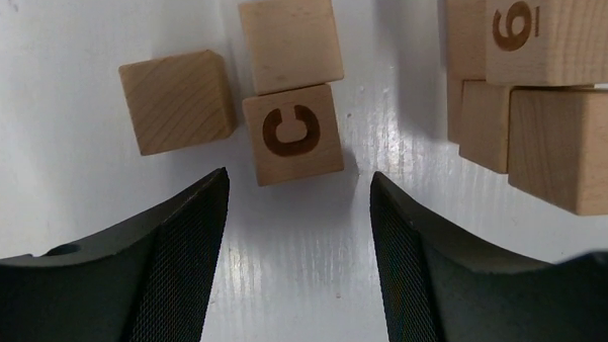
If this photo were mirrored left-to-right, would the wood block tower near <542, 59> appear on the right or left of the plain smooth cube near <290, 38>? left
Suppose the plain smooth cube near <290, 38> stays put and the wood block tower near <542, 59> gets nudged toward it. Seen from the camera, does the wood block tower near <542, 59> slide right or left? left
